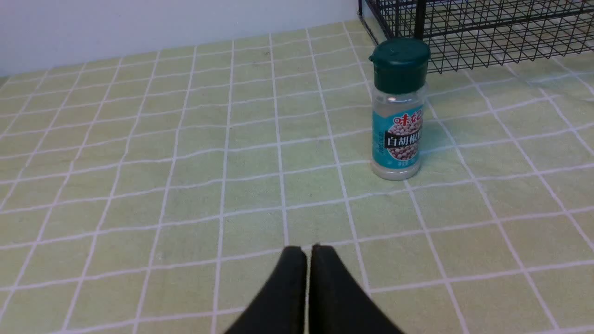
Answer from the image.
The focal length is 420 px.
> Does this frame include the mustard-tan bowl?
nope
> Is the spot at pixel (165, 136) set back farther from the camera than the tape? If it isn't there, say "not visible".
not visible
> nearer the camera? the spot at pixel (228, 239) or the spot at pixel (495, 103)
spot at pixel (228, 239)
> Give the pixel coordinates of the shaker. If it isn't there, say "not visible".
(398, 111)
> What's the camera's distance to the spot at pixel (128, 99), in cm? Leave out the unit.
46.8
